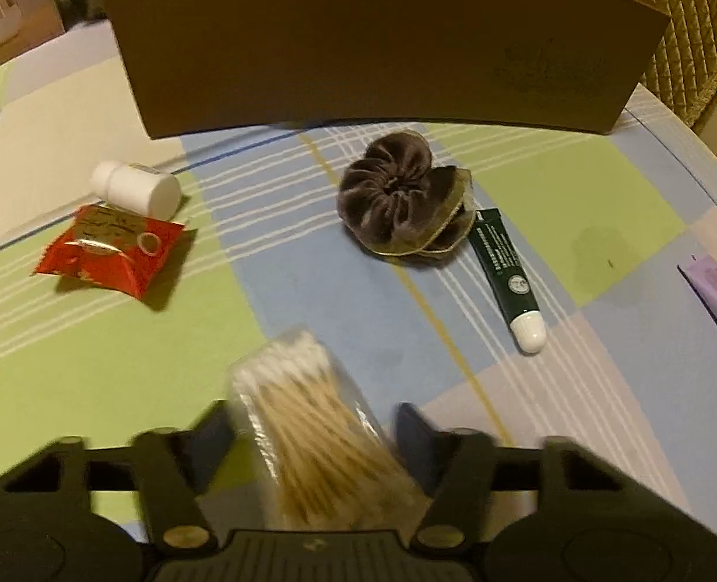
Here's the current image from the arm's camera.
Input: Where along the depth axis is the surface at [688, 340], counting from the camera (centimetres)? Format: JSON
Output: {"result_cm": 20.1}
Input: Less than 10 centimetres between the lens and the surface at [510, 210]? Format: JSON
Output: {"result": false}
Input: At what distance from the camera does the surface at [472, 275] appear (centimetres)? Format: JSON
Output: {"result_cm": 20.7}
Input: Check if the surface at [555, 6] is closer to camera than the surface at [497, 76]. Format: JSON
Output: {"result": true}
